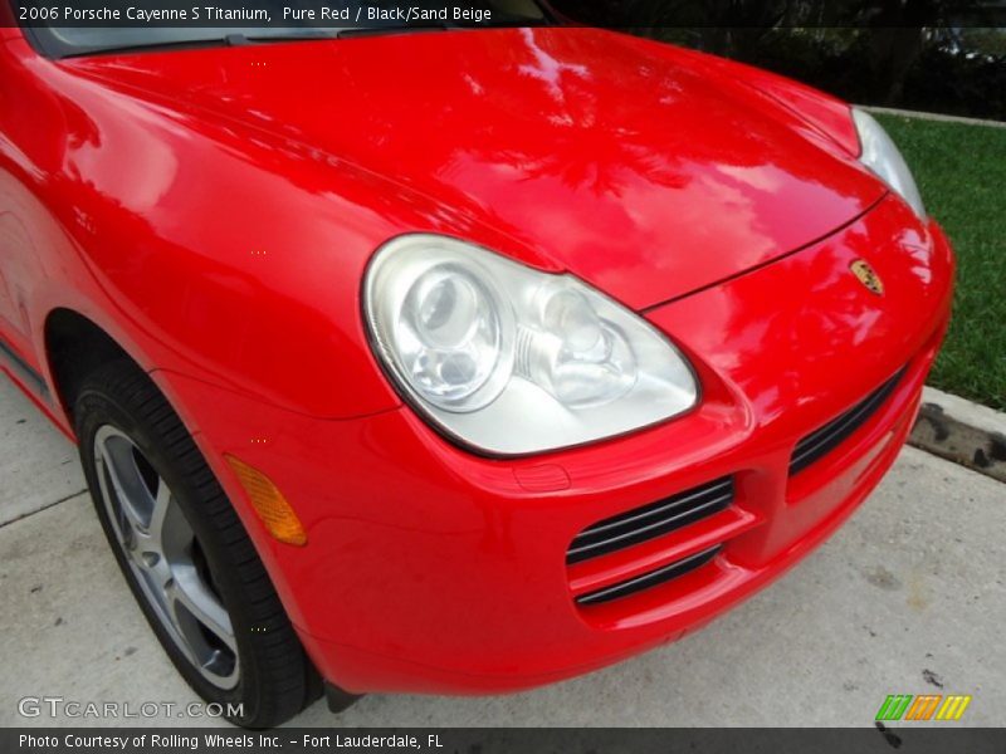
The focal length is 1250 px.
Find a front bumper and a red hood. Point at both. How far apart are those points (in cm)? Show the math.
Front bumper: at (514, 524), depth ~ 175.1 cm
Red hood: at (545, 142), depth ~ 226.6 cm
Gap in the image plane ~ 63.3 cm
Depth gap = 226.6 - 175.1 = 51.5 cm
Distance = sqrt(gap in the image plane**2 + depth gap**2) = sqrt(63.3**2 + 51.5**2) = 81.6 cm
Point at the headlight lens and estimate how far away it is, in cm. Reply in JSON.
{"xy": [516, 351], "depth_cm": 185.1}
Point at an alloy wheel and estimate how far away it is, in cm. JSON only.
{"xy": [165, 556], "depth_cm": 231.1}
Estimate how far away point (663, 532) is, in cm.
190.9
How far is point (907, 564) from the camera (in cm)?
269.9
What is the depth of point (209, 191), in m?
1.952
